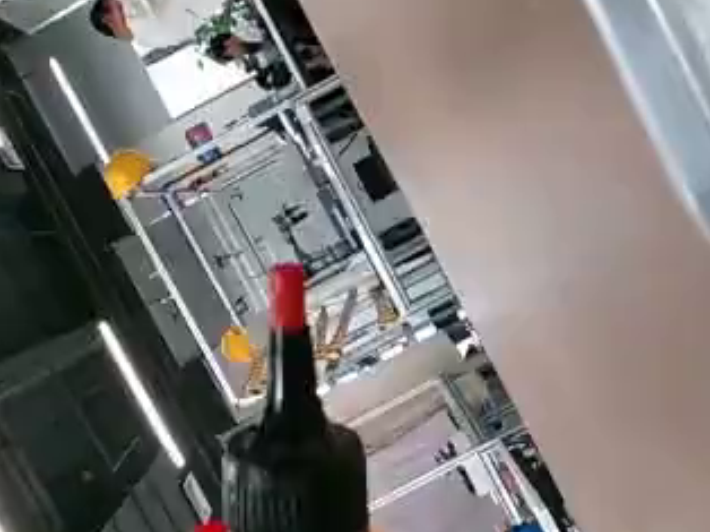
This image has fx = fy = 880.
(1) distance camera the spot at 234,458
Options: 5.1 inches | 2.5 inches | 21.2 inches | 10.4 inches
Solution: 5.1 inches
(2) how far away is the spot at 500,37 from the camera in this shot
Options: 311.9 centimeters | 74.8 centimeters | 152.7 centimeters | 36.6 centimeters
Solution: 36.6 centimeters
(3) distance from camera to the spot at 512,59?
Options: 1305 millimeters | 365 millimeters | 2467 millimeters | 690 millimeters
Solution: 365 millimeters
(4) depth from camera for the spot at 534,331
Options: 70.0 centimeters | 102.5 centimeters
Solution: 70.0 centimeters
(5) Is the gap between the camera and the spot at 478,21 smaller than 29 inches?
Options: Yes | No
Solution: Yes
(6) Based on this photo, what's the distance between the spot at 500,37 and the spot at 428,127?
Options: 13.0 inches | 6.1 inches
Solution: 13.0 inches
